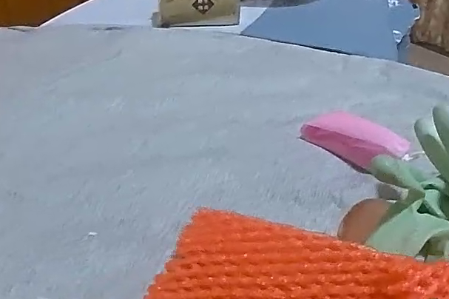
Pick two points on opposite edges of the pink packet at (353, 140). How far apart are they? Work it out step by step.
Actual size ≈ 3.6 cm
Endpoints: (344, 159), (365, 119)
Size in pixels = √((365 - 344)² + (159 - 119)²) = 45 px
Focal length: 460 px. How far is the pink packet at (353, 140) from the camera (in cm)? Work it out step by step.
Depth = focal length × actual size / size in pixels = 460 × 3.6 / 45 = 36.8 cm
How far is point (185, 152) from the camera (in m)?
0.355
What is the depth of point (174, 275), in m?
0.232
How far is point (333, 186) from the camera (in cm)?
32.0
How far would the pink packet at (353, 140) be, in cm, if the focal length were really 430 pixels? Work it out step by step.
Depth = focal length × actual size / size in pixels = 430 × 3.6 / 45 = 34.4 cm
